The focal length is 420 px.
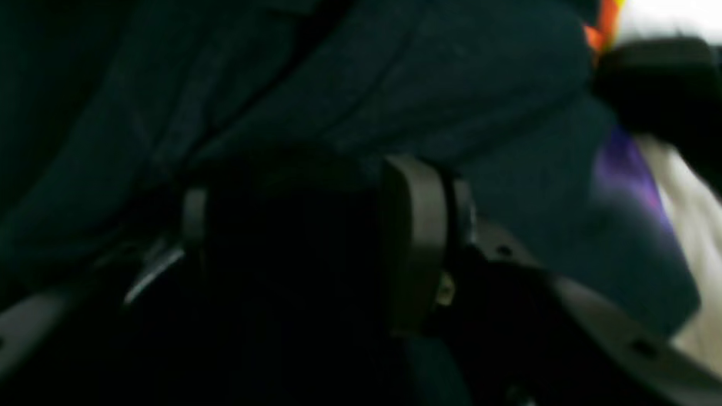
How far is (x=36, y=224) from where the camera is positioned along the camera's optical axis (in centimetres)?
9.7

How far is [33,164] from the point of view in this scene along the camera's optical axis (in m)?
0.100

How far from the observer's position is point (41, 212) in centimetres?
9.8

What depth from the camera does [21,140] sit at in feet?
0.324

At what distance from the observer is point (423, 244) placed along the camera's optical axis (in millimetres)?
86

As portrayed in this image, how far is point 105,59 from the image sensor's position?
108mm

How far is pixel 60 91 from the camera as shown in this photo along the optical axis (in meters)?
0.103

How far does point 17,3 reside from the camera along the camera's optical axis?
0.319 feet

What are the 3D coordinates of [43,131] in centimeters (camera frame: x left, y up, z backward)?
(8.2, 1.9, -10.1)

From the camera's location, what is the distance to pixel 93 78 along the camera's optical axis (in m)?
0.106
